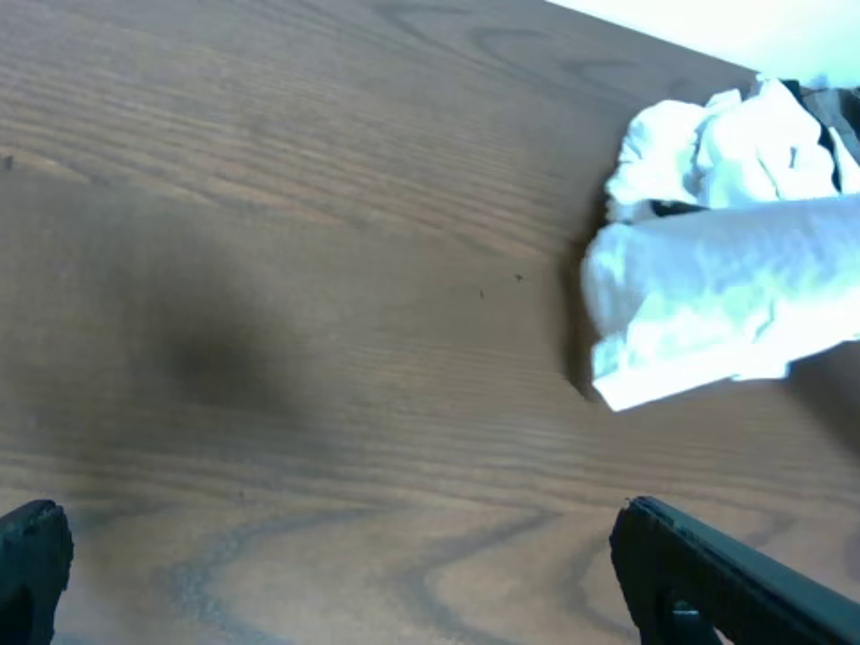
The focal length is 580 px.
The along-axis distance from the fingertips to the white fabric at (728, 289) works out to 23.6 cm.
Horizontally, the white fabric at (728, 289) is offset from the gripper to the right.
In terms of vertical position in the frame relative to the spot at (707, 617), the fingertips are further up.
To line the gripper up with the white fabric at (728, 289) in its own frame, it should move 22.1 cm right and 5.6 cm down.
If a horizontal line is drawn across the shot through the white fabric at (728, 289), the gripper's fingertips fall below it.
